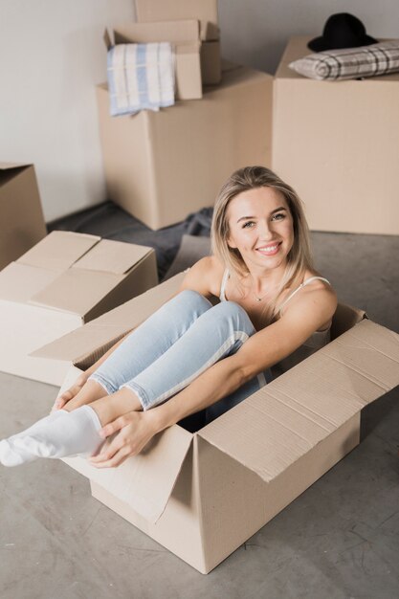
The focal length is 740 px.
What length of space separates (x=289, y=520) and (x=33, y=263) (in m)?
1.13

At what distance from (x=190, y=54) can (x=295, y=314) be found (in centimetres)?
140

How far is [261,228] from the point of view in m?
1.61

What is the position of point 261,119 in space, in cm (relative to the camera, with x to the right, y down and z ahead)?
(25, -73, 299)

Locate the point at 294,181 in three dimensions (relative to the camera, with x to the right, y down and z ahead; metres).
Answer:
(0.36, -0.45, 2.78)

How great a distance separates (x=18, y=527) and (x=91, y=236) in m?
1.01

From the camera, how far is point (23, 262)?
2303 mm

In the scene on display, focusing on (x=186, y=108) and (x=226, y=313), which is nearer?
(x=226, y=313)

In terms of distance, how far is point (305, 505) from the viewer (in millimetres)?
1688

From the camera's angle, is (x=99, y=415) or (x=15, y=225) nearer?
(x=99, y=415)

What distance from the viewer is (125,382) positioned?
1527 millimetres

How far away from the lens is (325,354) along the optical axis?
1.52 metres

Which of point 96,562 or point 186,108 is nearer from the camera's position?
point 96,562

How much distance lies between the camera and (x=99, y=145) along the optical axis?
10.1 feet

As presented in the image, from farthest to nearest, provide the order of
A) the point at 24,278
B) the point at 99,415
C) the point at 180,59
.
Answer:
1. the point at 180,59
2. the point at 24,278
3. the point at 99,415

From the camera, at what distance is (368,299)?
244cm

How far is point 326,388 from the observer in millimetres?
1428

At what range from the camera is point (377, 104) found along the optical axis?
2.56 meters

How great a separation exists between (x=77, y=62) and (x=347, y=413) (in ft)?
6.59

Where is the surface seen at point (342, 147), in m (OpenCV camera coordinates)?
(0.52, -0.55, 2.66)

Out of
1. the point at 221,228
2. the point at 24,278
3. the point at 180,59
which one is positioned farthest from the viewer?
the point at 180,59

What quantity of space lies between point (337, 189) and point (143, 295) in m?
1.15

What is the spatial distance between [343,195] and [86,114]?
1081 millimetres
